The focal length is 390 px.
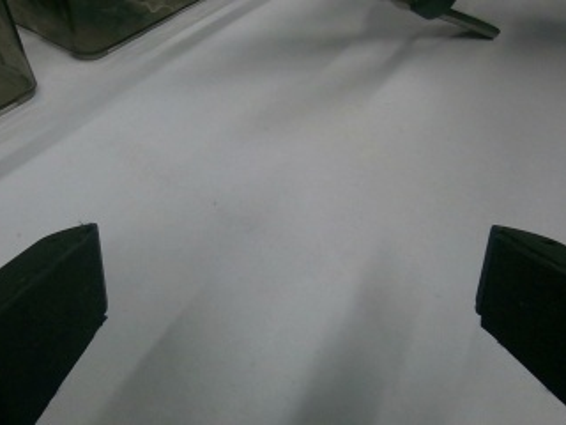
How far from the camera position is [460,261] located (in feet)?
0.507

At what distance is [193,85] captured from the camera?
193 mm

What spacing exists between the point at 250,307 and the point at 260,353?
0.61 inches

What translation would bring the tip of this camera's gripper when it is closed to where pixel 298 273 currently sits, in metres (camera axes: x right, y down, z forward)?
(0.004, 0.014, 0.025)

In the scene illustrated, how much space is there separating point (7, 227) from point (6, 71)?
0.234 ft

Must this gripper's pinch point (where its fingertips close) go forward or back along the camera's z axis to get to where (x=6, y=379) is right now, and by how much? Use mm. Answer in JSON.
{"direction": "back", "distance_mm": 63}

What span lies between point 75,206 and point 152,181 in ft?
0.100

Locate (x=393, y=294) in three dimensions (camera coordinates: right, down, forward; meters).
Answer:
(0.039, 0.029, 0.140)

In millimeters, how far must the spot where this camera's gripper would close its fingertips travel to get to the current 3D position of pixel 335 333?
38

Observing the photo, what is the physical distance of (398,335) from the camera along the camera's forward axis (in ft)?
0.430

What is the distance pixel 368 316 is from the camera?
13.3 centimetres

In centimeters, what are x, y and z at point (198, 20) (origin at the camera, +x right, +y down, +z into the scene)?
(-5.2, -11.8, 23.3)

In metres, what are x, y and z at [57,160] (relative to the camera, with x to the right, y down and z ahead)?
(-0.092, -0.021, 0.150)

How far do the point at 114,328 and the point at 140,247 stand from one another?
3.0cm

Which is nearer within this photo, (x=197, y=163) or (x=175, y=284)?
(x=175, y=284)

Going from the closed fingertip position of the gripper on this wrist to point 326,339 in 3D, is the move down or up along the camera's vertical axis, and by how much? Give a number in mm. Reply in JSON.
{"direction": "down", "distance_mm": 34}

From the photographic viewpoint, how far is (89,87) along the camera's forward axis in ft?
0.590

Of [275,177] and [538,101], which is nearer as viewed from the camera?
[275,177]

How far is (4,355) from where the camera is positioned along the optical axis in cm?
5.0

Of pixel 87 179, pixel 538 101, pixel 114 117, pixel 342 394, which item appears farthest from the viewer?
pixel 538 101

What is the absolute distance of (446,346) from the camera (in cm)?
13.2

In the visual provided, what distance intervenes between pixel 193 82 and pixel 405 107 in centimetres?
11.4

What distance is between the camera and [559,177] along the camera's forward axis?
196 millimetres

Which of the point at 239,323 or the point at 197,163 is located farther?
the point at 197,163

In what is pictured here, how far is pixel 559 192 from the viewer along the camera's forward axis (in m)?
0.190

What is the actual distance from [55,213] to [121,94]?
73 mm

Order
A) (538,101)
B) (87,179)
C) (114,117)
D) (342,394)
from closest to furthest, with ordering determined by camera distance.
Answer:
(342,394)
(87,179)
(114,117)
(538,101)
